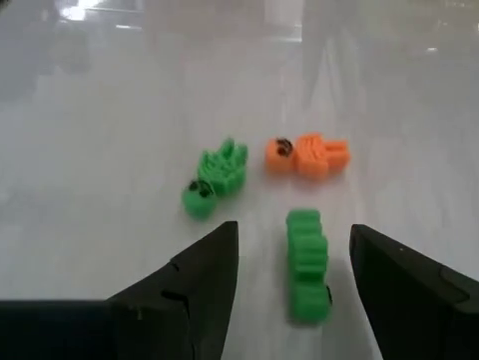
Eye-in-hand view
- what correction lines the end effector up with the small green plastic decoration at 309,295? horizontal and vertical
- Right 4 millimeters, then down 15 millimeters.
